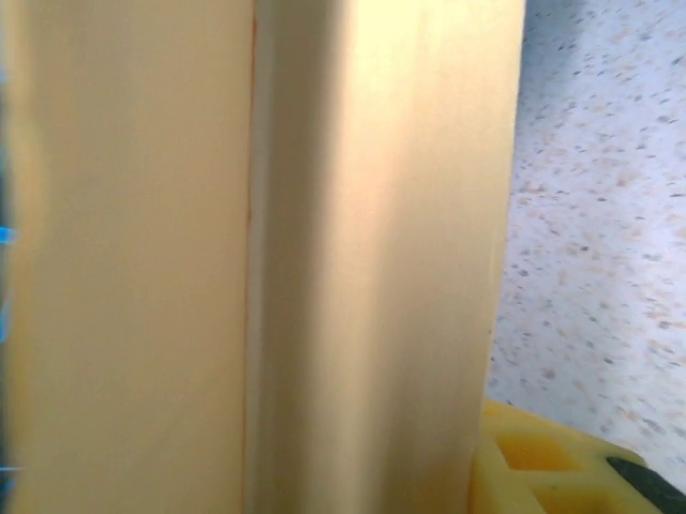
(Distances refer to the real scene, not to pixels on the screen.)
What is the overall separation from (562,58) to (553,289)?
0.120 m

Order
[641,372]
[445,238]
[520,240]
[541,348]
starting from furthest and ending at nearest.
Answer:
[520,240] → [541,348] → [641,372] → [445,238]

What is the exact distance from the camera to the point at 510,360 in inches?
7.17

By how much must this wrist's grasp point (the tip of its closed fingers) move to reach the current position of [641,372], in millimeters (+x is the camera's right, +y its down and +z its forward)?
(105, 7, 53)

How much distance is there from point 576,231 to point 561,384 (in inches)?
2.55

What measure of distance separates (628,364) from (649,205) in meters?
0.062

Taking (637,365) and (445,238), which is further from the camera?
(637,365)

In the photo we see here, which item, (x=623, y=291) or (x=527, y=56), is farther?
(x=527, y=56)

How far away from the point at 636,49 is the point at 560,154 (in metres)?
0.053

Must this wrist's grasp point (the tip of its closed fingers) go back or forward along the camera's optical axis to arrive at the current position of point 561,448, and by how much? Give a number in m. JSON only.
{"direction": "back", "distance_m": 0.028}

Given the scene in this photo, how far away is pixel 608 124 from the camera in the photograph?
0.595 feet

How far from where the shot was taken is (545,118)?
0.676ft

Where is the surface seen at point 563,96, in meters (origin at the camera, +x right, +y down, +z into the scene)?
(0.108, -0.078, 0.202)

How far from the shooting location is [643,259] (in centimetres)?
15.6

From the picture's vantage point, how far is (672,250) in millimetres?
150

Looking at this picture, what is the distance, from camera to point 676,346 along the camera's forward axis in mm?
141

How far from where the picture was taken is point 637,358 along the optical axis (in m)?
0.148

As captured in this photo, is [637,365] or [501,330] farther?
[501,330]

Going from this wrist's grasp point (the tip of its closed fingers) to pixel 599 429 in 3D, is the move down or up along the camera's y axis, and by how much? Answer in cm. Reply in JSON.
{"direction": "down", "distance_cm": 2.9}

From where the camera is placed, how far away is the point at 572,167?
188mm

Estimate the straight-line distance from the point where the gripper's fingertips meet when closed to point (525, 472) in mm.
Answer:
42

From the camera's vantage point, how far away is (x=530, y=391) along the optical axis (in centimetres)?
17.2

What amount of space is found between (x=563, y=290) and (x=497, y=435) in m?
0.126

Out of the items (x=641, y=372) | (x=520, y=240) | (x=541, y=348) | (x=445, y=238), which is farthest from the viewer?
(x=520, y=240)

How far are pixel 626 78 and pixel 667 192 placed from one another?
0.195 feet

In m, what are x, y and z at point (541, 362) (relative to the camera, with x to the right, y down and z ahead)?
(0.083, 0.044, 0.172)

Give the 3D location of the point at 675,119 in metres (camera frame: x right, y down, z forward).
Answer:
(0.131, -0.054, 0.162)
